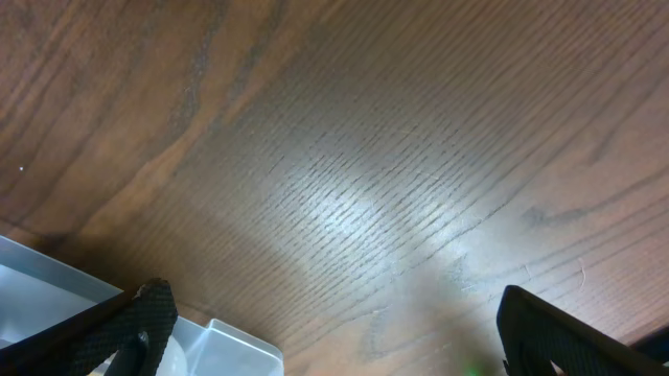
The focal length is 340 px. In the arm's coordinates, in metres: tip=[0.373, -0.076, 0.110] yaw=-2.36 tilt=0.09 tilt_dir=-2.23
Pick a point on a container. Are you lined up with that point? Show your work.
Container: at (47, 284)
Spot straight below the gripper: (315, 164)
Error right in the picture ≈ -0.184 m
Error up in the picture ≈ -0.083 m
Picture right, in the arm's axes = (cos(yaw), sin(yaw)) = (cos(-2.36), sin(-2.36)) = (-0.710, -0.704)
Picture up, in the arm's axes = (-sin(yaw), cos(yaw)) = (0.704, -0.710)
Move = error right · picture right + error up · picture up = -0.184 · (-0.710, -0.704) + (-0.083) · (0.704, -0.710) = (0.072, 0.188) m
Target = tip + move = (0.373, -0.076) + (0.072, 0.188) = (0.445, 0.112) m
Distance to move = √(0.072² + 0.188²) = 0.201 m
Lined up (within 0.02 m)? 0.201 ≥ 0.02, so no
